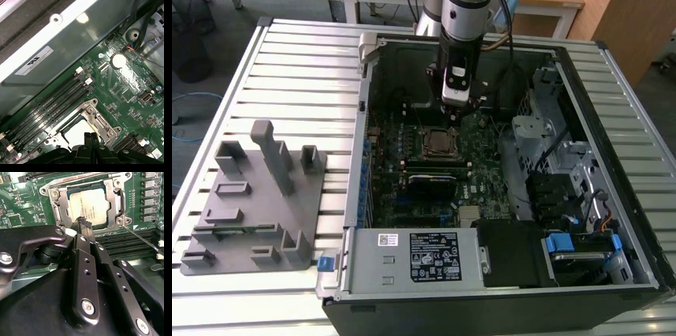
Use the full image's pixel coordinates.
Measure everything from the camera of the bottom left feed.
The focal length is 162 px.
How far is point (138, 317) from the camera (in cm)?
7.1
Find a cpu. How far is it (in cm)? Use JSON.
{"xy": [88, 208], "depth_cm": 18.5}
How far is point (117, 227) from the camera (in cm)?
20.3
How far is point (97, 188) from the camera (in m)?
0.174
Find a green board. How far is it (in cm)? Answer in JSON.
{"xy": [0, 201], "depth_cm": 19.1}
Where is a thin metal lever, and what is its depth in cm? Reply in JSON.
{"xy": [151, 244], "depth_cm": 20.6}
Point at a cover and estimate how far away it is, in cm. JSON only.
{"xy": [115, 201], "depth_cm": 18.0}
